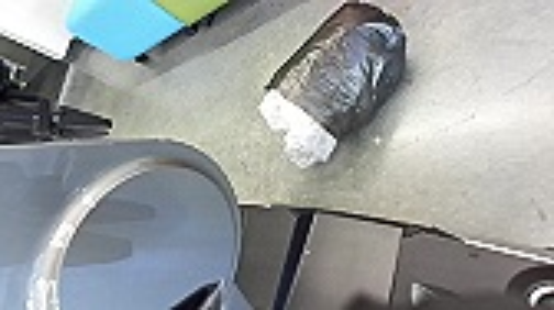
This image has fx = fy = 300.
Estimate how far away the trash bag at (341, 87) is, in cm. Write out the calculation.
Physical size ≈ 24.6 cm
Opposite edges: (301, 47), (371, 117)
Size in pixels = sqrt((371 - 301)^2 + (117 - 47)^2) = 99 px
Distance = focal length * physical size / size in pixels = 300 * 24.6 / 99 = 74.5 cm
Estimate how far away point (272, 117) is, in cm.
77.6
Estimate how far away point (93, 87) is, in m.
2.330
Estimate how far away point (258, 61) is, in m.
1.201
